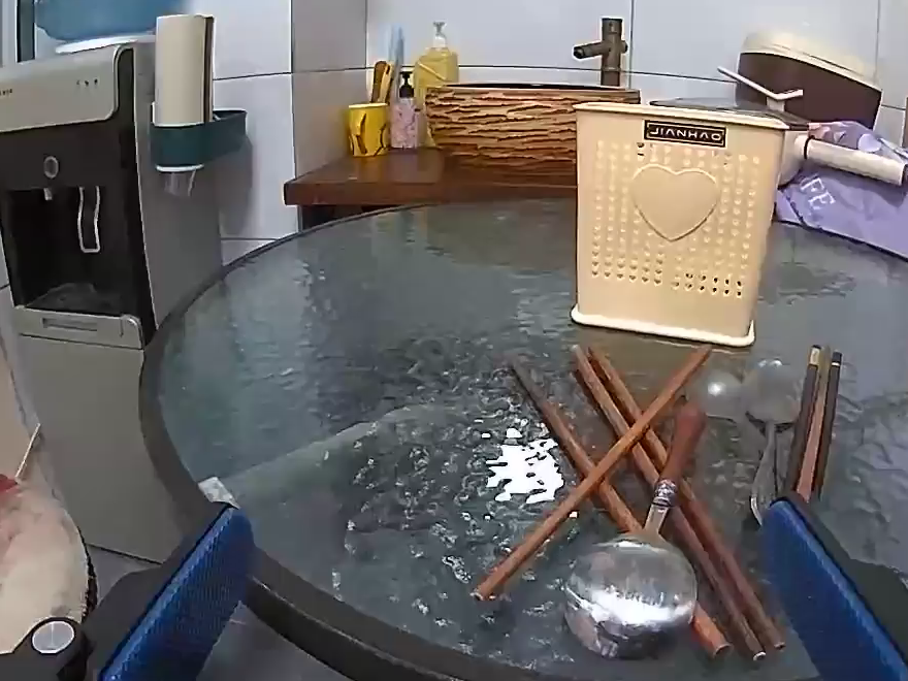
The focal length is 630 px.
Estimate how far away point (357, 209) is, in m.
1.010
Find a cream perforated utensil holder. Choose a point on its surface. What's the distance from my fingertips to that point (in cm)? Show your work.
Where the fingertips would meet: pixel (507, 485), depth: about 13.1 cm
Cream perforated utensil holder: pixel (673, 187), depth: about 39.6 cm
Ahead = object depth - fingertip depth = 39.6 - 13.1 = 26.5 cm
Right of the fingertips: about 10.7 cm
Down from the fingertips: about -12.1 cm
Total distance = sqrt(ahead^2 + right^2 + down^2) = sqrt(26.5^2 + 10.7^2 + (-12.1)^2) = 31.0 cm
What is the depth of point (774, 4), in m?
1.202
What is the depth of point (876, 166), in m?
0.832
